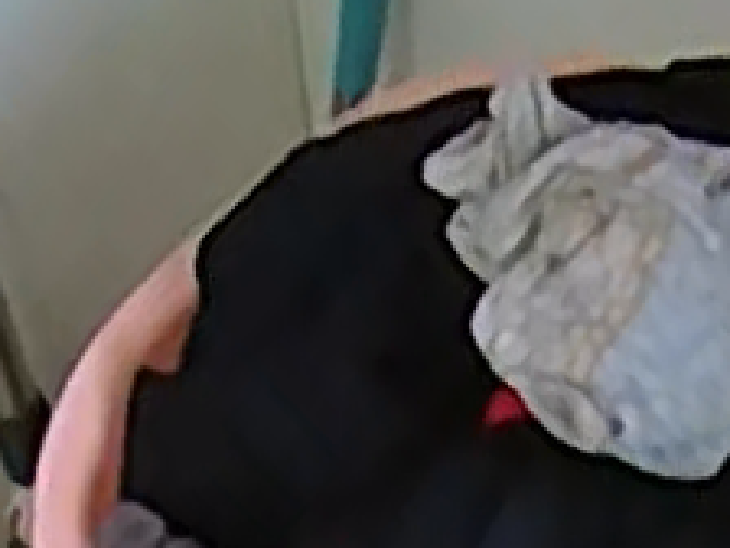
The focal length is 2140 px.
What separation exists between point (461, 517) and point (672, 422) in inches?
1.92

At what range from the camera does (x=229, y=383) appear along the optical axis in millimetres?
545

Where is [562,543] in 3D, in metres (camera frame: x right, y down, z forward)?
(0.042, 0.057, 0.452)

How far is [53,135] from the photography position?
1007 millimetres

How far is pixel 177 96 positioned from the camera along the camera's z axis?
103.8 centimetres

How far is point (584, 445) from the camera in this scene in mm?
452

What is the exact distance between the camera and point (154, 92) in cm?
102.9

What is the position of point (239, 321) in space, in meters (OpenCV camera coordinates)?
(-0.032, 0.012, 0.552)

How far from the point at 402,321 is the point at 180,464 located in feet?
0.32

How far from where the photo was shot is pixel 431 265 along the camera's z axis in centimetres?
48.4

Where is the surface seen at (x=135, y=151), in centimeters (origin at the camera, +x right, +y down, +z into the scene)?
(-11.0, -5.9, 104.4)

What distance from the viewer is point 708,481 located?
46.4 cm

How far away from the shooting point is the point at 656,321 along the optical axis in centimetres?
43.3

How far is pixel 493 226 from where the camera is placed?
18.08 inches

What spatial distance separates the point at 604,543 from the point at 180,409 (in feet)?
0.49

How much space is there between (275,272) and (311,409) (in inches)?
1.93
